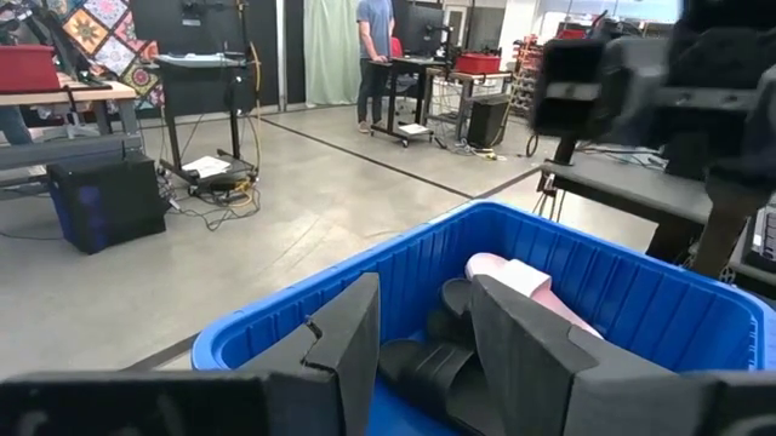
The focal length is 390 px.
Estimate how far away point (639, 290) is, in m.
0.584
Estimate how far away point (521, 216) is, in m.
0.703
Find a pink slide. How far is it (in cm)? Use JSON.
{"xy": [513, 273], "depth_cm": 64.3}
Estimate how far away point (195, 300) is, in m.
2.029
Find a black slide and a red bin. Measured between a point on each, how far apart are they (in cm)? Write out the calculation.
Black slide: pixel (432, 373), depth ≈ 54.3 cm
Red bin: pixel (28, 72), depth ≈ 201.3 cm
Offset in the image plane ≈ 216.9 cm
Depth offset = 201.3 − 54.3 = 147.0 cm
Straight-line distance = √(offset in the image plane² + depth offset²) = √(216.9² + 147.0²) = 262.0 cm
